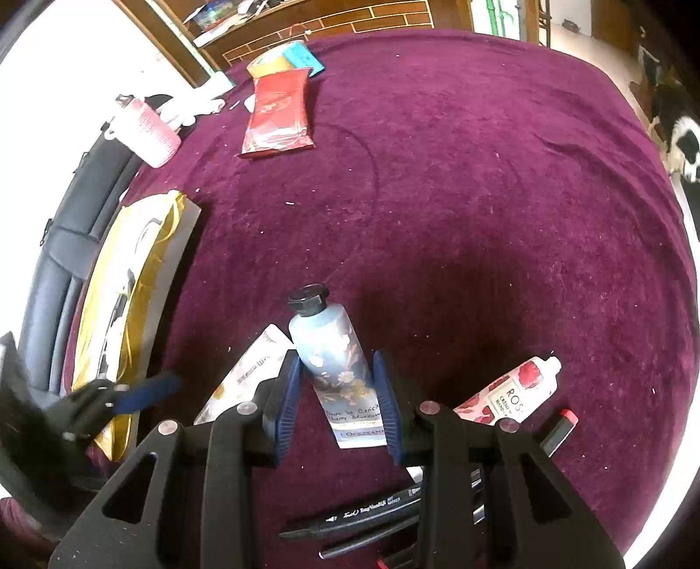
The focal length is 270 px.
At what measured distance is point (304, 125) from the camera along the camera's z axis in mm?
247

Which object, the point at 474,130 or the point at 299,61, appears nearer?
the point at 474,130

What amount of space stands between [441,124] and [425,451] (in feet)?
0.845

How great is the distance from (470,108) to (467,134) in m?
0.047

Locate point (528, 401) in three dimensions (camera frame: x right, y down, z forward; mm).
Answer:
(94, 56, 100)

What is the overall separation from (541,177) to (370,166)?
14.8cm

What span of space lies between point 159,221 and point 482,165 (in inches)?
13.73

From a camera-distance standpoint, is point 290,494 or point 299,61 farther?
point 299,61

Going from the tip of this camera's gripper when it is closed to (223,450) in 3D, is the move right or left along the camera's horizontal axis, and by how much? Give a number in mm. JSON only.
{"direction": "left", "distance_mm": 32}

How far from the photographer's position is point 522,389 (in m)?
0.105

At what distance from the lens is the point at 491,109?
19.4 centimetres

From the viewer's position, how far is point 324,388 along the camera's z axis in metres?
0.111

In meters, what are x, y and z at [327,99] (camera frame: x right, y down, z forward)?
(-0.012, -0.237, 0.279)

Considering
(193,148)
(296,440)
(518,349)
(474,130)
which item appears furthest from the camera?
(193,148)

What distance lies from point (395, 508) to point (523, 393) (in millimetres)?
93

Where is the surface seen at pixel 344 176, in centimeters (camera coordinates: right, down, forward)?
(0.6, -9.6, 22.0)

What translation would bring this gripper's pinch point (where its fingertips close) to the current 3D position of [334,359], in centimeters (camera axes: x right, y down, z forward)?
(-0.2, -0.9, -2.6)

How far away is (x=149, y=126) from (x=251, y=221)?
0.334 m

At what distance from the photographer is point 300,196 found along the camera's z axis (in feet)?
0.749

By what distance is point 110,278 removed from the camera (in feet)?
0.964

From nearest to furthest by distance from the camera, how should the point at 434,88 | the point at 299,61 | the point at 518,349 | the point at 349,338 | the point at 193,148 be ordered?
the point at 349,338, the point at 518,349, the point at 434,88, the point at 299,61, the point at 193,148

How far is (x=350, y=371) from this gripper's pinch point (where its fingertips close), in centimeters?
2.2

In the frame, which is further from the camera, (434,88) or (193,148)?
(193,148)

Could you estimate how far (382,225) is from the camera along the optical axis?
191mm

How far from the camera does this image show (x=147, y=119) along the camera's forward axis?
1.003ft

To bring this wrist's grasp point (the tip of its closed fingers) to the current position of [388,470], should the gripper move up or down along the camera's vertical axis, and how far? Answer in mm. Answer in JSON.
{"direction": "down", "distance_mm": 72}

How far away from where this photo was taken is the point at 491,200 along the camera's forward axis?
0.550ft
